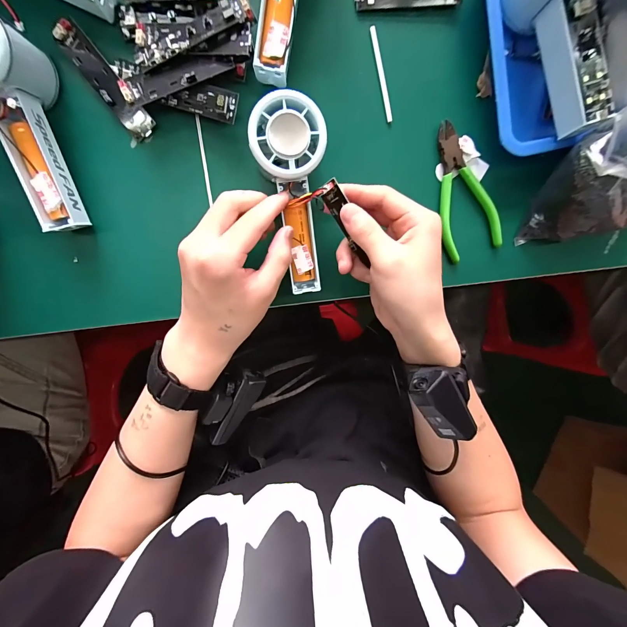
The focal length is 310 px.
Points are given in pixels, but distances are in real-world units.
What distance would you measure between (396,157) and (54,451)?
25.53 inches

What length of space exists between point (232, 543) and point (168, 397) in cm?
12.8

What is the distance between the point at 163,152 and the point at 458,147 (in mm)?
272

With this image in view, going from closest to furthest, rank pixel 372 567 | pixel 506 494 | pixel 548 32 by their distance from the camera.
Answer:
pixel 372 567, pixel 548 32, pixel 506 494

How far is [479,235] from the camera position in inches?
12.31

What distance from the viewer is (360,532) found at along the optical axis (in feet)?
0.804

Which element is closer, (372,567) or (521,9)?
(372,567)

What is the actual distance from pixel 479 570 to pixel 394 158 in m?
0.337

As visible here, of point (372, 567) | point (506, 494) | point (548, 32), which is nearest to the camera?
point (372, 567)

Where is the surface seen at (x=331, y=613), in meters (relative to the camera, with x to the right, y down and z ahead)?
(0.012, 0.194, 0.199)

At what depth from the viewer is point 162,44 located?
24.4 centimetres

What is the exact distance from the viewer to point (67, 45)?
0.248m

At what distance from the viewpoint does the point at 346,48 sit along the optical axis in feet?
0.896

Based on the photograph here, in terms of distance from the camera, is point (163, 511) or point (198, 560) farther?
point (163, 511)

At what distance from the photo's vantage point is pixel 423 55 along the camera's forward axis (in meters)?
0.276

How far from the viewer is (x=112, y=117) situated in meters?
0.269

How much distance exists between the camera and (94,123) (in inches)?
10.59

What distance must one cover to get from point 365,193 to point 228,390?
198 millimetres

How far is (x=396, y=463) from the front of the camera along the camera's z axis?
1.119ft

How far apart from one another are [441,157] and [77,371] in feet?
2.100

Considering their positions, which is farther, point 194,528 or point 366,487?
point 366,487

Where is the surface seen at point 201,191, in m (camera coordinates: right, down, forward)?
(-0.104, -0.114, 0.286)

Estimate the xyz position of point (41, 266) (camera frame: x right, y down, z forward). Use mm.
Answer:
(-255, -44, 287)
